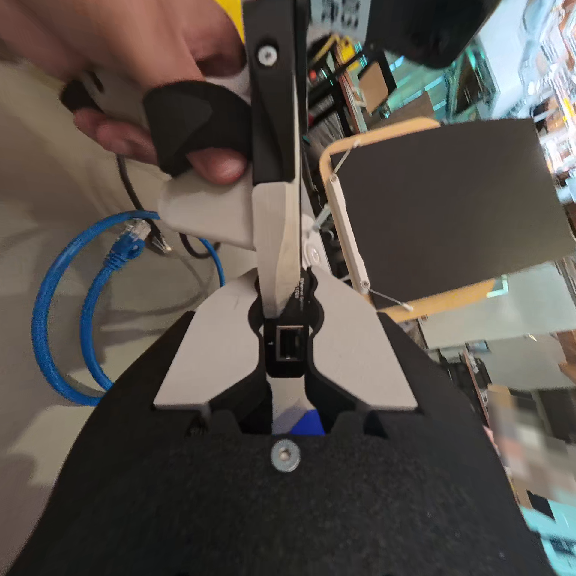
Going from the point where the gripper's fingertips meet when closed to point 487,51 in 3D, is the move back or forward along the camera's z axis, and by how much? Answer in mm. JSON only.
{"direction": "forward", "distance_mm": 3651}

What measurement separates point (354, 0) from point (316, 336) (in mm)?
153

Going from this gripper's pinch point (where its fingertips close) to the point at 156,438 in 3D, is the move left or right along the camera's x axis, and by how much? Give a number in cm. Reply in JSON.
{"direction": "left", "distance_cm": 2.9}

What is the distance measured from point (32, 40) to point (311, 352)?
169mm

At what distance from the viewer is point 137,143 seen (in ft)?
0.383

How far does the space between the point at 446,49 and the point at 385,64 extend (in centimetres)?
289.6

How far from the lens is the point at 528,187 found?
1.516ft

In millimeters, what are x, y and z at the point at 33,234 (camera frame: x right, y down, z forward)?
(-192, -40, 182)

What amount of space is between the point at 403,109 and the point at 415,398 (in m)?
6.216

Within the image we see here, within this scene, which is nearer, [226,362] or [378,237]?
[226,362]

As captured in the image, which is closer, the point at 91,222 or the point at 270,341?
the point at 270,341

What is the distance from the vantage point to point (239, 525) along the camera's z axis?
0.041 meters

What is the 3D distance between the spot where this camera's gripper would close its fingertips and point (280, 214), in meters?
0.056

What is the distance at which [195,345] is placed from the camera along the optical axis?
0.079 m

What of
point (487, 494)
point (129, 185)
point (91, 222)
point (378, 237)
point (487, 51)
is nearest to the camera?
point (487, 494)

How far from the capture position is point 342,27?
0.126 meters

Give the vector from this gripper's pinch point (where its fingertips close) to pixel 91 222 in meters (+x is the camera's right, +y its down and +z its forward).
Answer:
(-0.175, -0.049, 0.073)

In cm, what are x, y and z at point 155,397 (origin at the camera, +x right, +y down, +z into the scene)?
(-3.5, 2.9, 6.4)

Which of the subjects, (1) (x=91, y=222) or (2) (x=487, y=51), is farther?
(2) (x=487, y=51)

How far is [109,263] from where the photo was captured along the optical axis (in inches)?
7.49

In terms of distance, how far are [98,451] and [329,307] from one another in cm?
7.8

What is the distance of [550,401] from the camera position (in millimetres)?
4887

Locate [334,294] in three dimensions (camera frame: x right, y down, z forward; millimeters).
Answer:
(20, 3, 104)

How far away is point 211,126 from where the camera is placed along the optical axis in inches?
3.25

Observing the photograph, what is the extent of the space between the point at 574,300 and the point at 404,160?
6.840 meters

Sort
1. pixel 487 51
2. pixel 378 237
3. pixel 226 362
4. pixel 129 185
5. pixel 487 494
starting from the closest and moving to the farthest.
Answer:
1. pixel 487 494
2. pixel 226 362
3. pixel 129 185
4. pixel 378 237
5. pixel 487 51

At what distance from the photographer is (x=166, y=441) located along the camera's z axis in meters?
0.054
